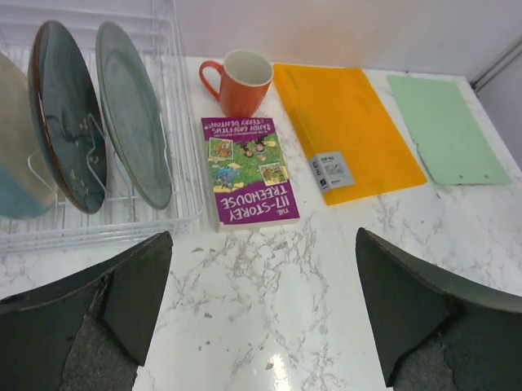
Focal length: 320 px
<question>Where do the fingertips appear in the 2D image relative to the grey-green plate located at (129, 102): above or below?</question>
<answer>In the 2D image, the fingertips are below the grey-green plate located at (129, 102).</answer>
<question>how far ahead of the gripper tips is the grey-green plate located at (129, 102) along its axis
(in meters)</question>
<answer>About 0.236 meters, forward only.</answer>
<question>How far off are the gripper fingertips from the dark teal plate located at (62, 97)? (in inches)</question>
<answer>12.0 inches, roughly.</answer>
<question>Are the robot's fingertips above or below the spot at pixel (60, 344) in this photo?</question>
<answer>In the photo, the robot's fingertips are above the spot at pixel (60, 344).</answer>
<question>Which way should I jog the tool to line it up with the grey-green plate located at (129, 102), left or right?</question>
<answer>My answer: left.</answer>
